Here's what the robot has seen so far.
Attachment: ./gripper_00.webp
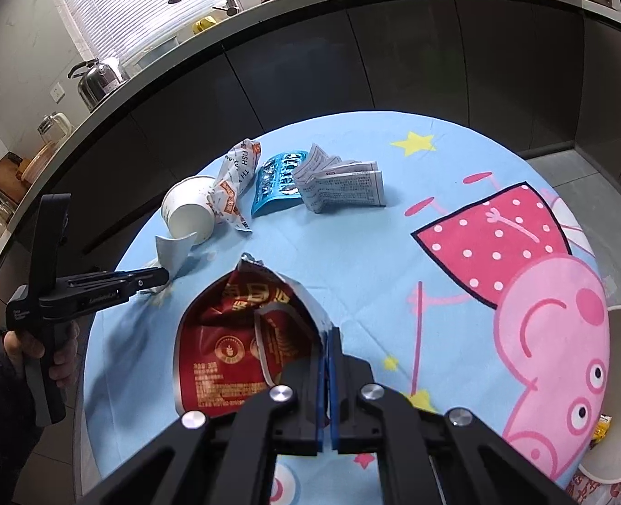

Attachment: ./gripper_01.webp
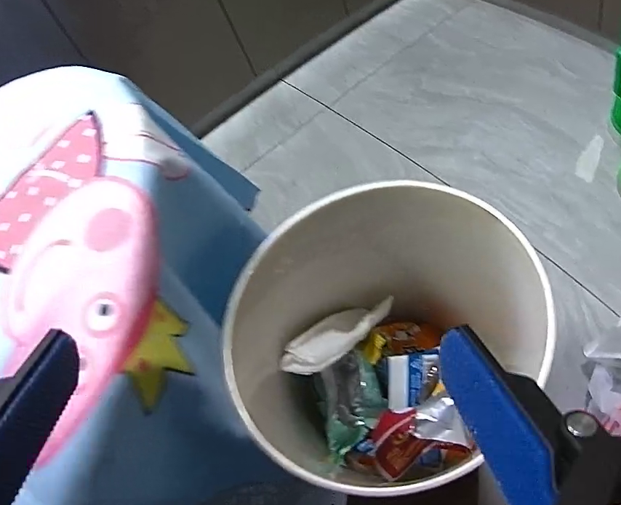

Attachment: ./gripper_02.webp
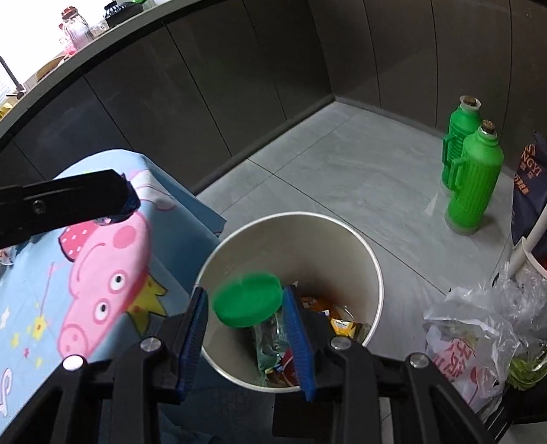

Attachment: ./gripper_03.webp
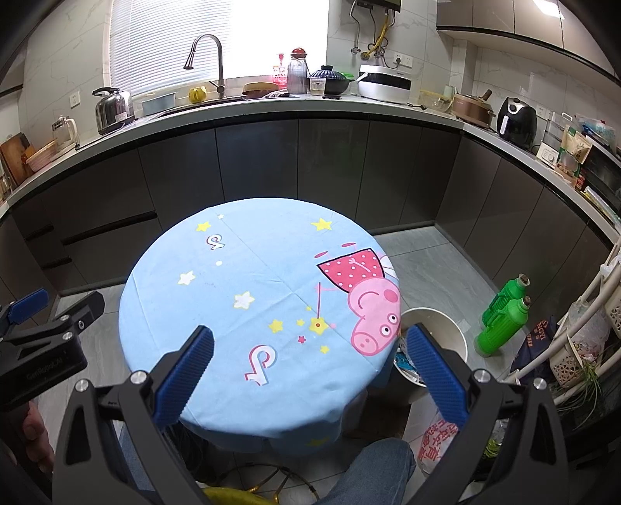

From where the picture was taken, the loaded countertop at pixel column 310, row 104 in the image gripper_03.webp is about 32.4in away.
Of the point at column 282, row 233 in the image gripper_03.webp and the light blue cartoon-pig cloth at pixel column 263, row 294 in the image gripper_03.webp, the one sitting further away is the point at column 282, row 233 in the image gripper_03.webp.
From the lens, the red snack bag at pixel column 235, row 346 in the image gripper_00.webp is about 4.9in away.
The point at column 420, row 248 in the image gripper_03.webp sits 55.3in from the camera.
